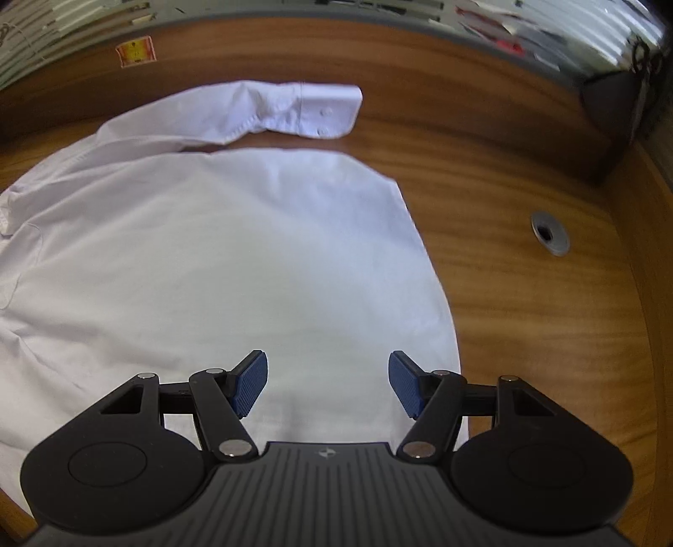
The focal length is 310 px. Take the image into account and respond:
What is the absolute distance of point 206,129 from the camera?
0.327 metres

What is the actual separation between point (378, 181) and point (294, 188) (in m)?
0.081

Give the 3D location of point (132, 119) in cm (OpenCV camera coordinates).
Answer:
(-26.0, -21.7, 32.6)

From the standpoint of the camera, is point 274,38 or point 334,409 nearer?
point 334,409

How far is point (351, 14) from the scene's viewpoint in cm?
26.5

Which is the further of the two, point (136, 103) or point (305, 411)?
point (136, 103)

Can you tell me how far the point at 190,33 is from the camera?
11.31 inches

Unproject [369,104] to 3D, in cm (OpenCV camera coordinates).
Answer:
(5.7, -22.9, 36.5)

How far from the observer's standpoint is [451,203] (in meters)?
0.329

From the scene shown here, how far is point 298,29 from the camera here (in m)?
0.281

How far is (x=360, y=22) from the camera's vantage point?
10.58 inches

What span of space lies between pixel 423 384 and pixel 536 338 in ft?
0.772

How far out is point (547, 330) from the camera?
0.258m

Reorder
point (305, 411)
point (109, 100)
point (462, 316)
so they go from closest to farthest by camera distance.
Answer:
point (305, 411), point (462, 316), point (109, 100)

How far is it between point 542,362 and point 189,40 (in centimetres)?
55.2

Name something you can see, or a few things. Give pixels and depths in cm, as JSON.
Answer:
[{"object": "white cotton button-up shirt", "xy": [236, 261], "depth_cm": 24.9}, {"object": "wooden tabletop", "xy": [525, 294], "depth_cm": 27.6}]

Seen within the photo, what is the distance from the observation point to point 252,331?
0.225 meters

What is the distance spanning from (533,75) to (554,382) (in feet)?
1.194
